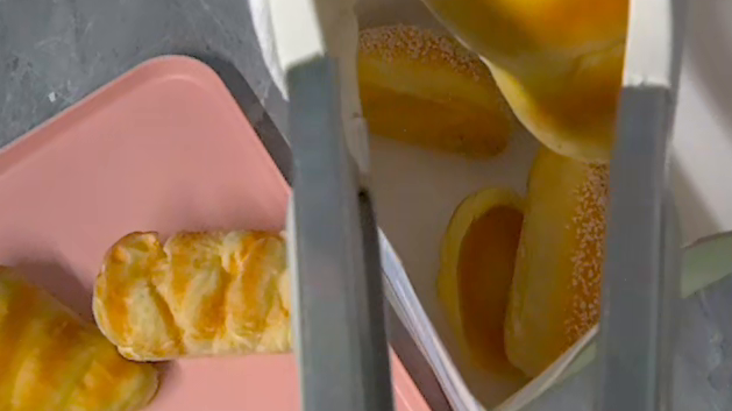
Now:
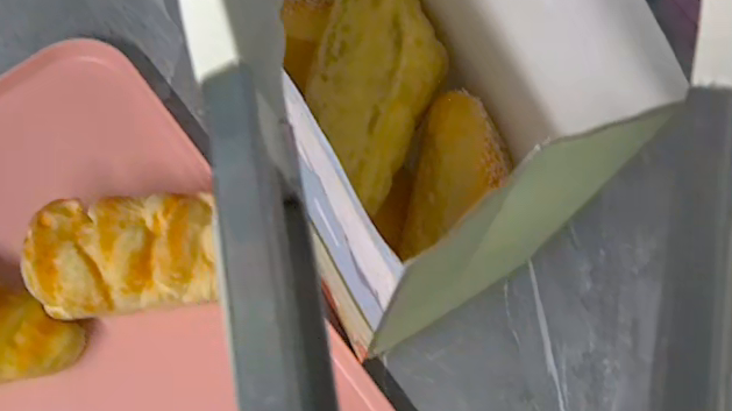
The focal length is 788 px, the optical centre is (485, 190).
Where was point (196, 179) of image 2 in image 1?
[279, 213]
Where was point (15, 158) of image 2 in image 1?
[101, 180]
